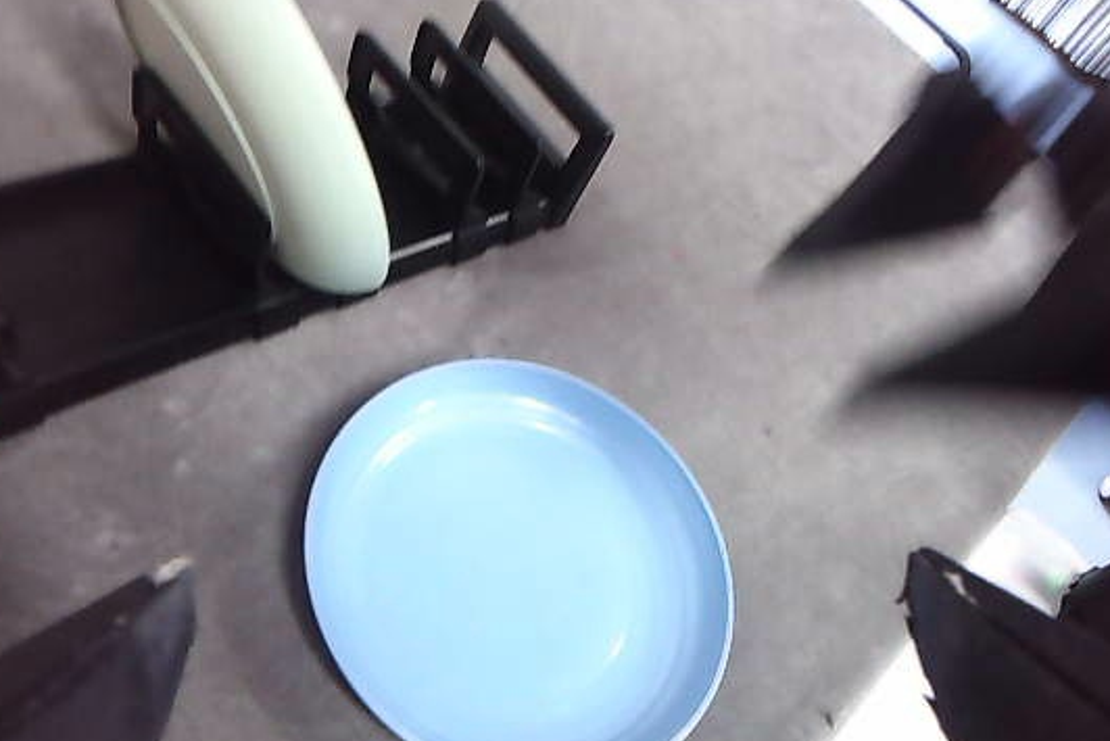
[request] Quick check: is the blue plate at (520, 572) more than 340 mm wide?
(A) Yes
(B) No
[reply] (B) No
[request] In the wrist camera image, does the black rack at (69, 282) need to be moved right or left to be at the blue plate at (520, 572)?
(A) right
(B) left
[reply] (A) right
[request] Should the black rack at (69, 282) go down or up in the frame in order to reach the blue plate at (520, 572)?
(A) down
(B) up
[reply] (A) down
